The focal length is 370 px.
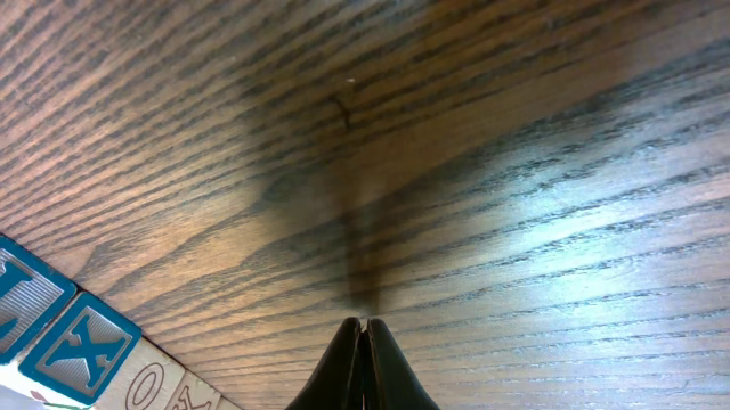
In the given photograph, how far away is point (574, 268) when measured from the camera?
7.3cm

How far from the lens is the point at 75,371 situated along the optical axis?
0.13 m

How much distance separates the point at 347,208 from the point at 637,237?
53mm

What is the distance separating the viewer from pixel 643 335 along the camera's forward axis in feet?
0.27

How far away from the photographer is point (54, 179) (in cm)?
9.0

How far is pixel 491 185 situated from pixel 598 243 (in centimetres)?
2.4

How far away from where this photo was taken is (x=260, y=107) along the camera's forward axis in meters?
0.06

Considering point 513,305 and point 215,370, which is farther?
point 215,370

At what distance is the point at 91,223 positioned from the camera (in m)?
0.10

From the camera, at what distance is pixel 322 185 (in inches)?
2.86

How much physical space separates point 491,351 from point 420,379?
33mm

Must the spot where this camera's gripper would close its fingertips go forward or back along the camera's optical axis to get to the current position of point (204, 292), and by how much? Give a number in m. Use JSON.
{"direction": "forward", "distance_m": 0.019}

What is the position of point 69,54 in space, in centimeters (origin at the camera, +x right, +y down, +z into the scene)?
(-5.1, -2.6, 6.4)

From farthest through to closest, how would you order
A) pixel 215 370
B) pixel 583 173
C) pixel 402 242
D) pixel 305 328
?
pixel 215 370
pixel 305 328
pixel 402 242
pixel 583 173

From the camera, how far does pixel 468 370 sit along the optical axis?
112mm

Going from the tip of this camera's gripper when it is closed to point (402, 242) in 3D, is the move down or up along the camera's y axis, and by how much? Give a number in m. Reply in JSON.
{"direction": "up", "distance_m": 0.027}

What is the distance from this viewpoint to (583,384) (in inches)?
4.07

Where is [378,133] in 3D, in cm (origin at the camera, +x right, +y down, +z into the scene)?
(0.3, -1.2, 6.2)

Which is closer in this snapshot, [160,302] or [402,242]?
[402,242]

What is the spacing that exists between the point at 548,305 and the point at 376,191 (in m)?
0.05

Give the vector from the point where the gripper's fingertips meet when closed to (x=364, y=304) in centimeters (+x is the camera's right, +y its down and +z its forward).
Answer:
(0.1, -0.8, 0.4)

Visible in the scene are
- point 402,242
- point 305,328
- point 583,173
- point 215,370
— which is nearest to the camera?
point 583,173

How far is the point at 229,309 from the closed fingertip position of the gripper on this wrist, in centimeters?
4.8

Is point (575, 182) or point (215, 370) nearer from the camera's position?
point (575, 182)

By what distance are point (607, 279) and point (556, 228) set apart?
0.73 inches

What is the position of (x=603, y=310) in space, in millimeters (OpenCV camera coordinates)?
(53, 23, 80)
